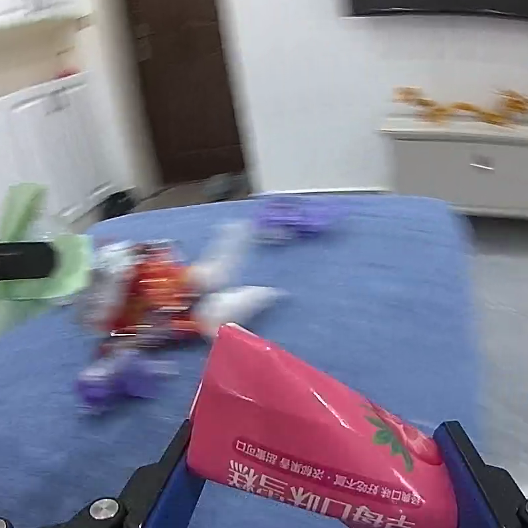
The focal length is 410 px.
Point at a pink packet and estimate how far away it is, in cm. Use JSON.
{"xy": [315, 453], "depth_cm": 8.6}
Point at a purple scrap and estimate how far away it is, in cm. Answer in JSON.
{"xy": [116, 386], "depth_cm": 25.3}
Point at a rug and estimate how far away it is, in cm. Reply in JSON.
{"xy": [382, 286], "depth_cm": 33.4}
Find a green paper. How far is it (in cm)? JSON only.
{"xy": [71, 270], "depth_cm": 15.9}
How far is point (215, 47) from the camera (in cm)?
186.0
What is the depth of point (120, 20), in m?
1.744
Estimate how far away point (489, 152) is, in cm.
114.1
